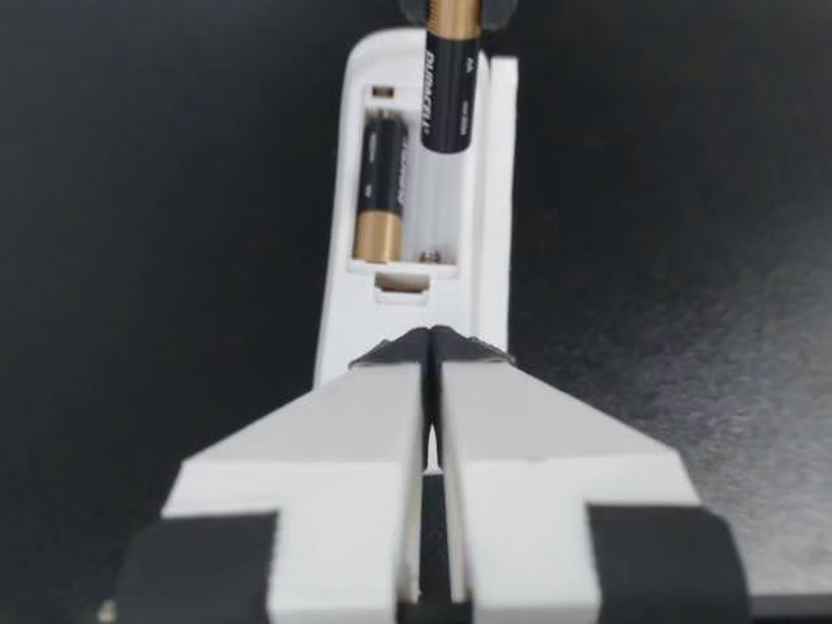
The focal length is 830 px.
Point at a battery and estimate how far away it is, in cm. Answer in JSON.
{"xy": [385, 130], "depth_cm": 25.2}
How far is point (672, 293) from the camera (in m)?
0.259
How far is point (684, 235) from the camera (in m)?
0.264
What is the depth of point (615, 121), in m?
0.277
